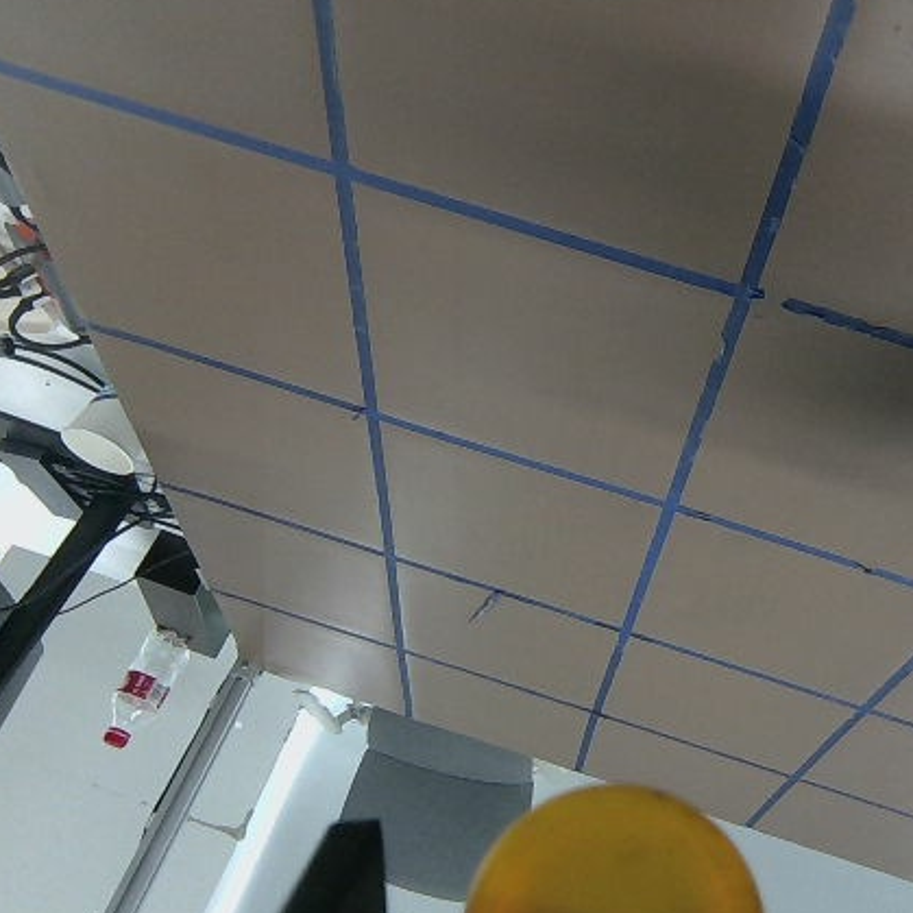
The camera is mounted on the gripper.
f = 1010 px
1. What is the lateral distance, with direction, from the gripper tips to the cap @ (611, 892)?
1.2 cm to the left
